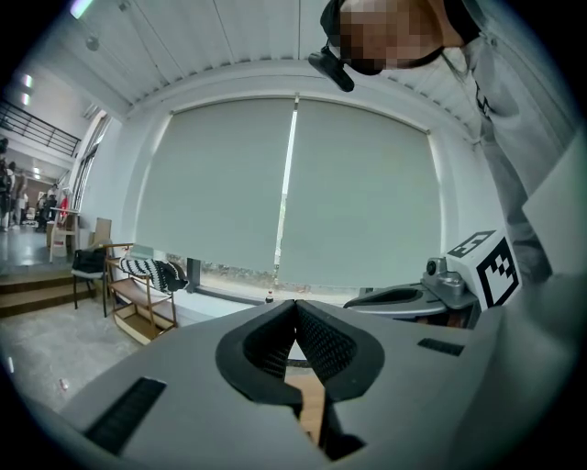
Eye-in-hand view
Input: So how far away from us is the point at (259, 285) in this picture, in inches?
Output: Somewhere near 50.9 inches.
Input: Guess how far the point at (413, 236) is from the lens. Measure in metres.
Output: Its depth is about 1.177 metres.
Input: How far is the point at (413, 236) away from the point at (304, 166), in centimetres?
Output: Looks like 129.9 centimetres.
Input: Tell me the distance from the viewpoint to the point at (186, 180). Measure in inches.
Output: The depth is 46.5 inches.
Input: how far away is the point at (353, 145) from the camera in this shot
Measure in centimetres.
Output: The camera is 120.9 centimetres from the point at (353, 145).
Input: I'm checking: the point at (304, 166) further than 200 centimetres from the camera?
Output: No.
